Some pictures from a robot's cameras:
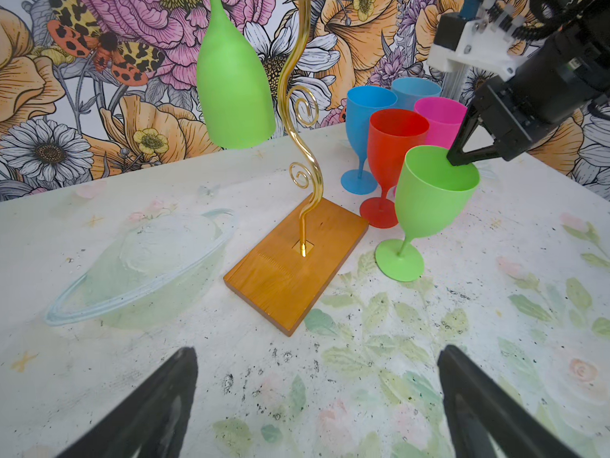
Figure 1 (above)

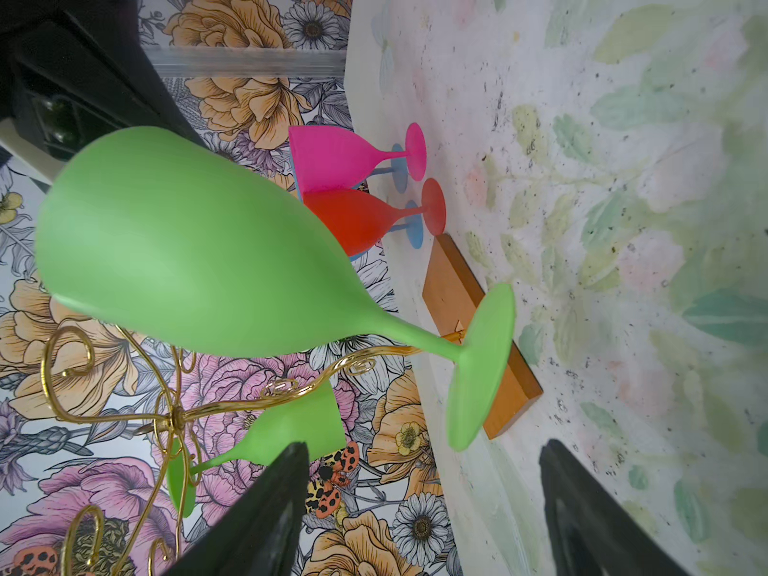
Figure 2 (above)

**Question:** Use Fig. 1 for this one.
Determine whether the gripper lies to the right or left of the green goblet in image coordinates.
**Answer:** left

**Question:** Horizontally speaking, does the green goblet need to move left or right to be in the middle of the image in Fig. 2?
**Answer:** right

